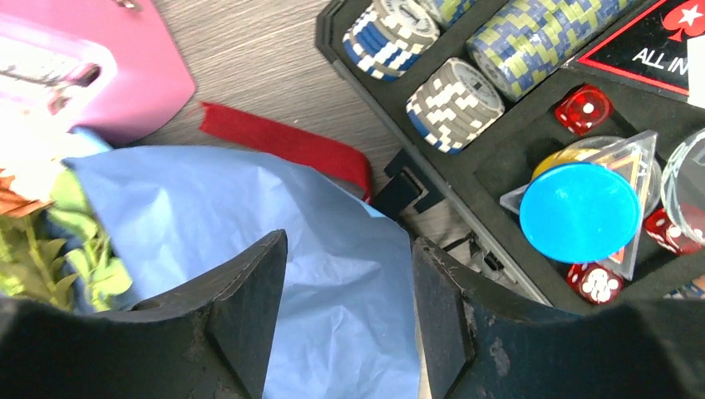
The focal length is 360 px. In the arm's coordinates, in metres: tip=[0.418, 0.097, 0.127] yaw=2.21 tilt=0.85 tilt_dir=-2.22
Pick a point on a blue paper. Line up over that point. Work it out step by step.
Blue paper: at (263, 191)
Spot straight below the gripper: (388, 217)
Error right in the picture: about -0.060 m
Error up in the picture: about 0.018 m
Picture right, in the arm's axes = (cos(yaw), sin(yaw)) = (cos(2.21), sin(2.21)) = (-0.597, 0.803)
Picture up, in the arm's axes = (-sin(yaw), cos(yaw)) = (-0.803, -0.597)
Move = error right * picture right + error up * picture up = -0.060 * (-0.597, 0.803) + 0.018 * (-0.803, -0.597) = (0.021, -0.059) m
Target = tip + move = (0.418, 0.097) + (0.021, -0.059) = (0.439, 0.038) m
Length of the move = sqrt(0.021^2 + (-0.059)^2) = 0.063 m
Lined up already (within 0.02 m)? 0.063 >= 0.02, so no
